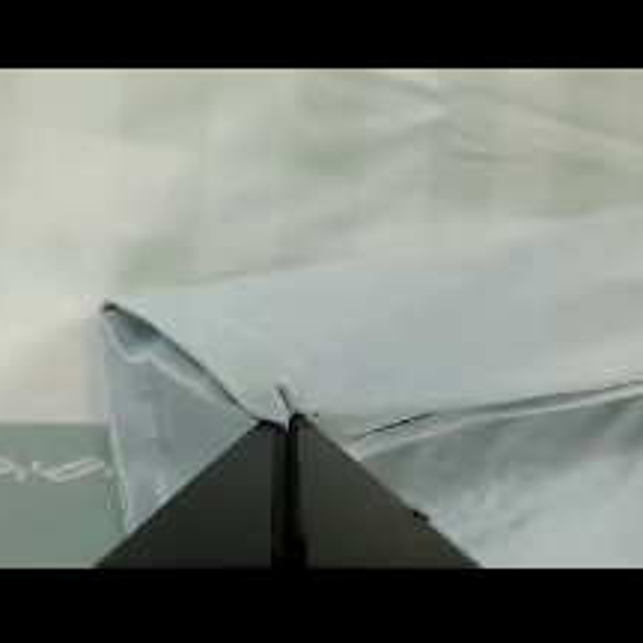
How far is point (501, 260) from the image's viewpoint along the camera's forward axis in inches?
14.84

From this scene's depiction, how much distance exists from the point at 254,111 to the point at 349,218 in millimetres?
65

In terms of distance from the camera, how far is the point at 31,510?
0.907ft

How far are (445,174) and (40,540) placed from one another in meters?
0.249

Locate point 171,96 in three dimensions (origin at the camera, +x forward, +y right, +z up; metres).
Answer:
(0.298, -0.063, 0.094)

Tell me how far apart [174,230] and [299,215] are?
0.192 ft

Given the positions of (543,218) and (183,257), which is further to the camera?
(543,218)

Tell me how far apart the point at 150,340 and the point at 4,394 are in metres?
0.060

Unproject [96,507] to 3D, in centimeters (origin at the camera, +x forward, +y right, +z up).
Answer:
(28.8, -9.2, -7.6)

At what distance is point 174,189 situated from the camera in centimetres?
29.8

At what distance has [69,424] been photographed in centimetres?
28.2

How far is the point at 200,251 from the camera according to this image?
0.304 meters

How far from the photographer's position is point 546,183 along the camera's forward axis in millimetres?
387

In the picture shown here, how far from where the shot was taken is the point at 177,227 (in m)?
0.299

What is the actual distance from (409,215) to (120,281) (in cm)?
14.3

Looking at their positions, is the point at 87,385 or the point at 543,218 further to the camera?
the point at 543,218

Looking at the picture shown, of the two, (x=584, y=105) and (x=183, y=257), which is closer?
(x=183, y=257)

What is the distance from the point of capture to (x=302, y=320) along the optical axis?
1.079 feet

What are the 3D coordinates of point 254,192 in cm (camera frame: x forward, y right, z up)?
(31.4, -2.9, 5.7)

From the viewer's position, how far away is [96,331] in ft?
0.943

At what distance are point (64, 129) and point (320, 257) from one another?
122 millimetres
